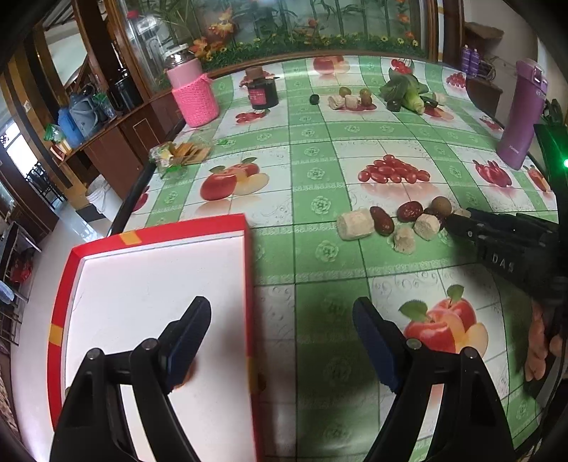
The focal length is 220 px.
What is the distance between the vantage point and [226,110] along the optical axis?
41.2 cm

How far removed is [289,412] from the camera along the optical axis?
117 millimetres

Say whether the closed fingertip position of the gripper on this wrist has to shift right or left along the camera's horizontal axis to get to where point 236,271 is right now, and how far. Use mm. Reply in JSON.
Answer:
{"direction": "left", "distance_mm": 38}

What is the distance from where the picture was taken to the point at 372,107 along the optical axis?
0.330 meters

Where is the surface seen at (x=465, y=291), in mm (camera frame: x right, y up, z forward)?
(157, -44, 135)

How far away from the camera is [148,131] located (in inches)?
42.48

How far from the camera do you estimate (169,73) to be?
0.928ft

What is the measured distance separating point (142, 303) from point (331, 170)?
0.246 m

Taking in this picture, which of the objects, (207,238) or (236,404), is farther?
(207,238)

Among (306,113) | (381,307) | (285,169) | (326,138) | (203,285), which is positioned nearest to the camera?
(381,307)

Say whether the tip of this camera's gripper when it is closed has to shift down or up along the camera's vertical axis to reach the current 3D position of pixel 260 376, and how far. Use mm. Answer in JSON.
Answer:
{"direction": "down", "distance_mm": 63}

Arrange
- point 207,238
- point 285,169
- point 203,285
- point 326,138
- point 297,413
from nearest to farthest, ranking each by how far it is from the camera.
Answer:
point 297,413 < point 203,285 < point 207,238 < point 285,169 < point 326,138

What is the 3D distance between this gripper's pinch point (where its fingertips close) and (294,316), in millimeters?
36

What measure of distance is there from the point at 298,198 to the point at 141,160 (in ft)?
4.662

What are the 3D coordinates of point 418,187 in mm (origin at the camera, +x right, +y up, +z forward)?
(152, 58, 206)

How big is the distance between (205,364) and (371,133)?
0.343 m

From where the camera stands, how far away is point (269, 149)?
0.938 feet

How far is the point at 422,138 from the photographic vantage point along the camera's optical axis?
0.258 meters

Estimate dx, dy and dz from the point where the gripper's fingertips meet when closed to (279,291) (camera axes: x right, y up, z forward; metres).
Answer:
(-0.001, -0.006, 0.041)

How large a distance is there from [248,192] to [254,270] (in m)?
0.098

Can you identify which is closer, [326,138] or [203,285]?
[203,285]

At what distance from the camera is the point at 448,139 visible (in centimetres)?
25.3

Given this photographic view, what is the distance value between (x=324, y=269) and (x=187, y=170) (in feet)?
0.828

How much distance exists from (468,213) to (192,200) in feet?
1.039

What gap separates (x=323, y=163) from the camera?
0.248 metres

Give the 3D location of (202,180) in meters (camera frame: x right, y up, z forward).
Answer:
(-0.107, 0.080, 0.274)

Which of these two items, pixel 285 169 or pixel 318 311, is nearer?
pixel 318 311
